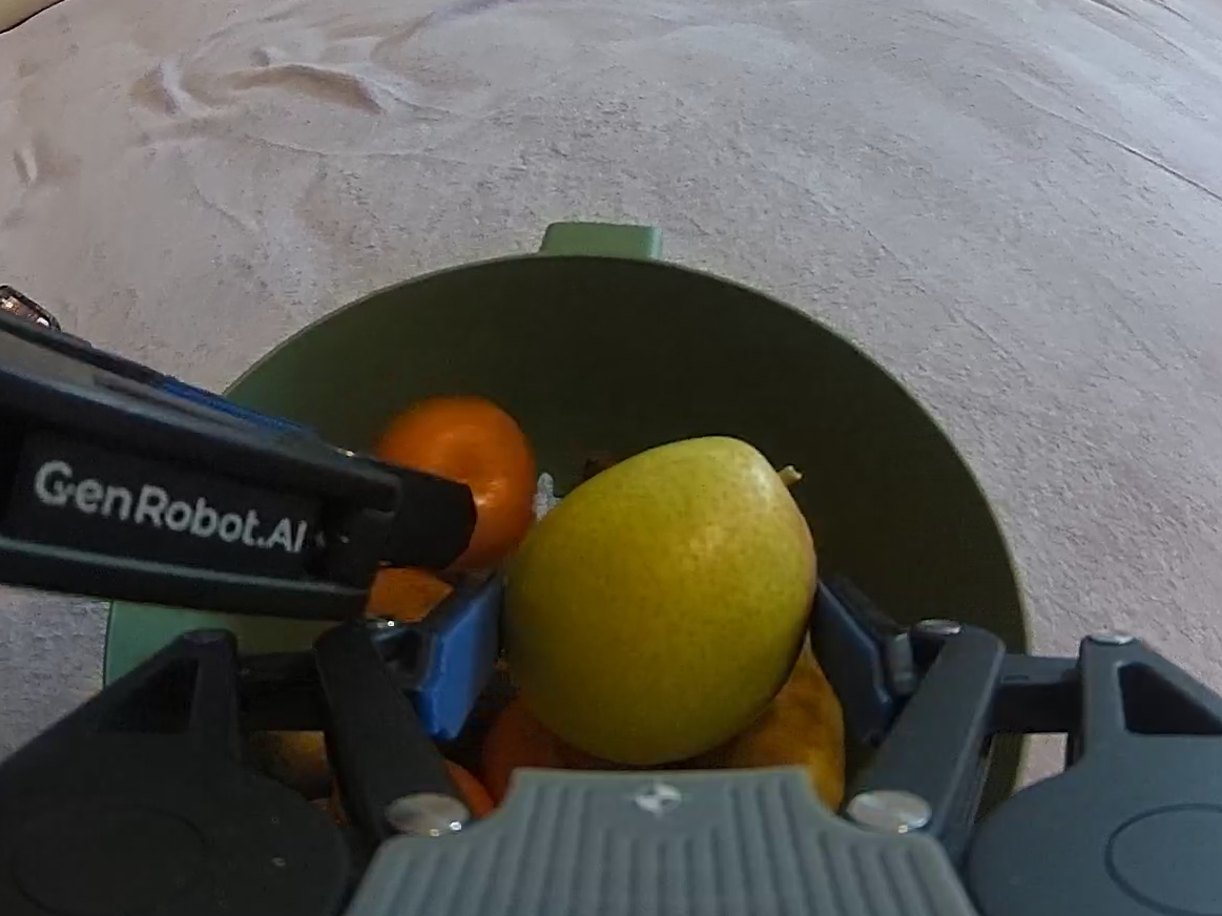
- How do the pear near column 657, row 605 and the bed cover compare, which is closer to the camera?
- the pear
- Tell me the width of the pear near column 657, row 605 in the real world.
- approx. 2.2 inches
